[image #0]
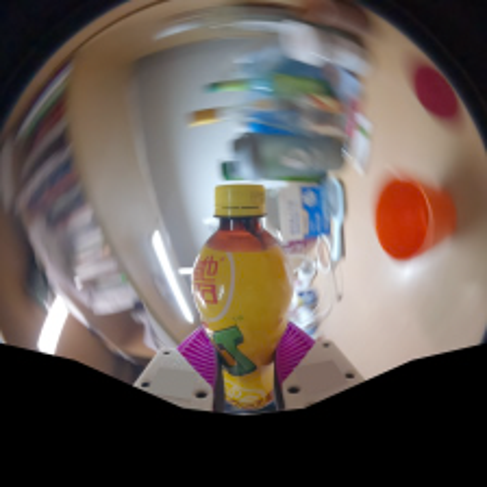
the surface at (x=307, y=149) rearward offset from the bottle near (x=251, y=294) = 21.6cm
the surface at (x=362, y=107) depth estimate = 20.0cm
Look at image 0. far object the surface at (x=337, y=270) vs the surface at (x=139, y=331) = the surface at (x=139, y=331)
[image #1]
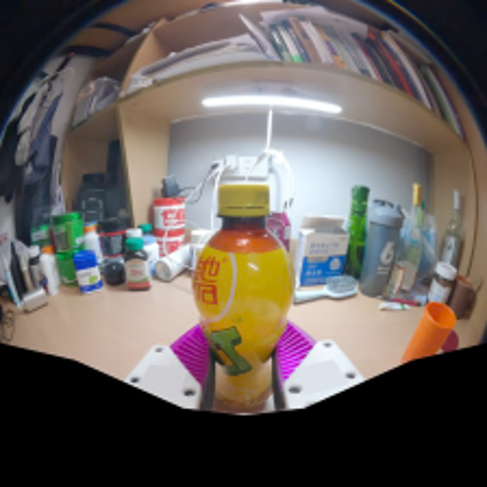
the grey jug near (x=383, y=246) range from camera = 33.0cm
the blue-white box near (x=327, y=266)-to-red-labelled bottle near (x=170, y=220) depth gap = 8.6cm
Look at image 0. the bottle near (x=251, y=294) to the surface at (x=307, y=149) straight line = 30.7cm
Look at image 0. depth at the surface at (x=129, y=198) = 38.4cm
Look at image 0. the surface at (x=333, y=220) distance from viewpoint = 38.9cm
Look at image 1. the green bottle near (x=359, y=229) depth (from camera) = 41.2cm
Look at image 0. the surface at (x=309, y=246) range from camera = 57.7cm
